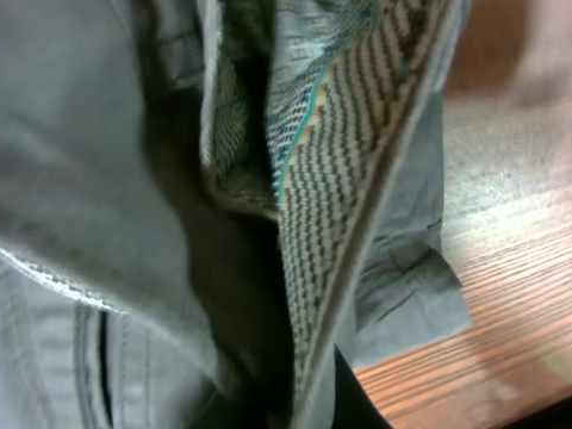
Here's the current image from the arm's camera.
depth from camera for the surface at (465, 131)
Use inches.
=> Around 8.9 in
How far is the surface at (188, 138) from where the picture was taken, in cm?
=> Around 18.7 cm
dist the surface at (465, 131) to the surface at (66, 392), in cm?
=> Around 28.4 cm
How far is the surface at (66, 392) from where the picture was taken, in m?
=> Around 0.231 m
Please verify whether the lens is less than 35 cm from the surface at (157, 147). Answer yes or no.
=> Yes
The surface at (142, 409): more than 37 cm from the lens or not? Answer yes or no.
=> No
